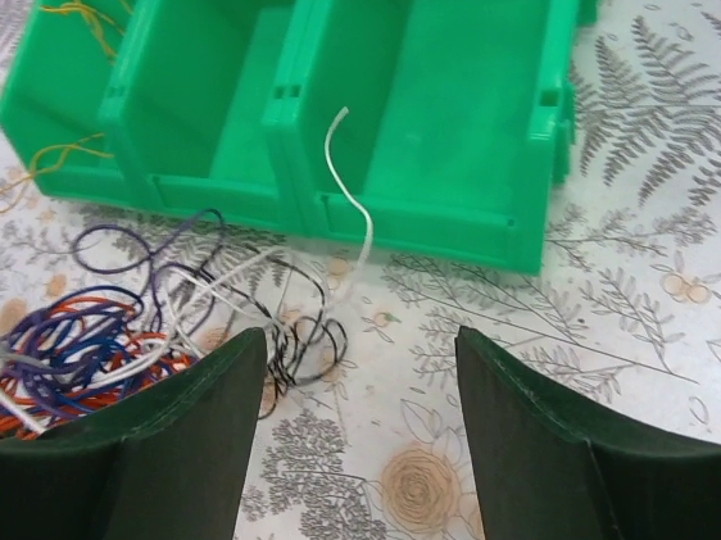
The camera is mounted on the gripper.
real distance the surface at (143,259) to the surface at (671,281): 32.7 cm
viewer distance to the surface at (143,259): 36.2 cm
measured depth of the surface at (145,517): 7.0 cm
